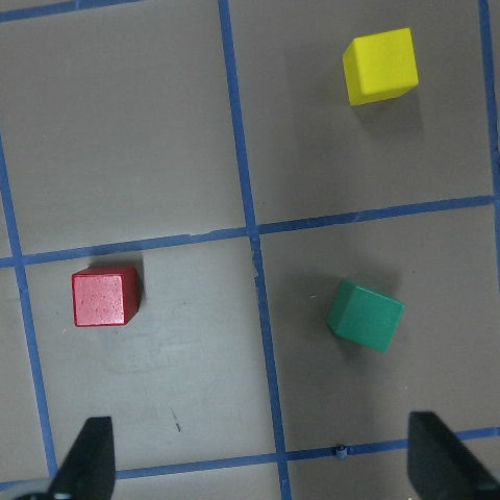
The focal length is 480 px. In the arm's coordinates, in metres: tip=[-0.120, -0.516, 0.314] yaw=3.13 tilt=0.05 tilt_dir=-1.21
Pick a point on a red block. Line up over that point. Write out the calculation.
Red block: at (104, 291)
Spot straight below the gripper: (240, 288)
Offset right in the image: about -0.123 m
Offset up in the image: about 0.008 m
Image right, in the arm's axes = (cos(yaw), sin(yaw)) = (cos(3.13), sin(3.13)) = (-1.000, 0.012)
Image up, in the arm's axes = (-sin(yaw), cos(yaw)) = (-0.012, -1.000)
Move = offset right * image right + offset up * image up = -0.123 * (-1.000, 0.012) + 0.008 * (-0.012, -1.000) = (0.123, -0.009) m
Target = tip + move = (-0.120, -0.516) + (0.123, -0.009) = (0.003, -0.525) m
Distance to move = sqrt(0.123^2 + (-0.009)^2) = 0.123 m
Lined up before moving (within 0.02 m)? 0.123 >= 0.02, so no
